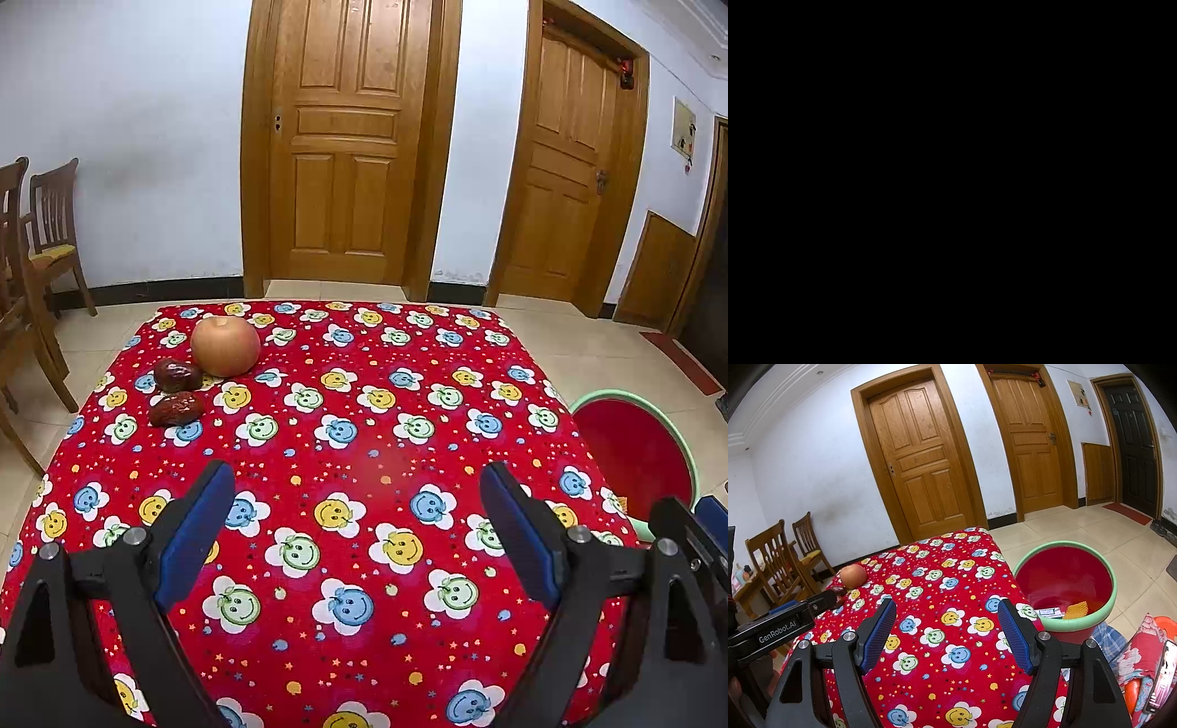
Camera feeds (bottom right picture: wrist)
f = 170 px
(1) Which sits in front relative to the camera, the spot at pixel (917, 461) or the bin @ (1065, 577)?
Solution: bin @ (1065, 577)
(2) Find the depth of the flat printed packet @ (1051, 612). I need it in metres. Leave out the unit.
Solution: 0.424
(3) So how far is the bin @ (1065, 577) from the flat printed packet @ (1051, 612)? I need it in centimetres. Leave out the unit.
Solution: 11.5
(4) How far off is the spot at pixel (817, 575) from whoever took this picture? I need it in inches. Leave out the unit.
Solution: 71.1
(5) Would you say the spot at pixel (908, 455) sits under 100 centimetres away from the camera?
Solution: No
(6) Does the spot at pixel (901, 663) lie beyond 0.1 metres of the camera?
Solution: Yes
